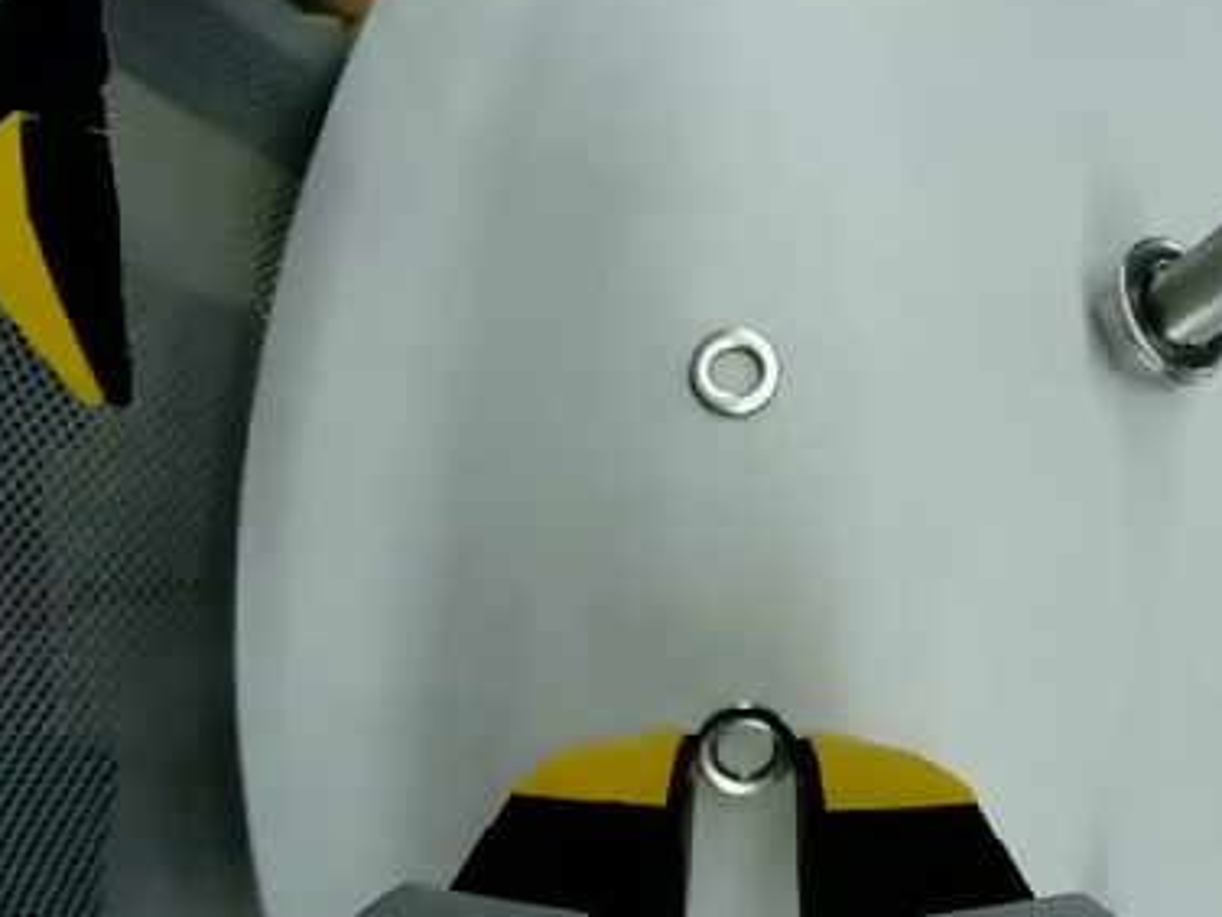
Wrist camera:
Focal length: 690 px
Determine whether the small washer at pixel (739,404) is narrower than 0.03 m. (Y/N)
Y
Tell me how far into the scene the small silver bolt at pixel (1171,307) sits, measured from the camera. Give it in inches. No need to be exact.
5 in
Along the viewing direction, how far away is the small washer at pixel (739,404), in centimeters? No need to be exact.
15 cm
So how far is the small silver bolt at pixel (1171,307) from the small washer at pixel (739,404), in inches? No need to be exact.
4 in
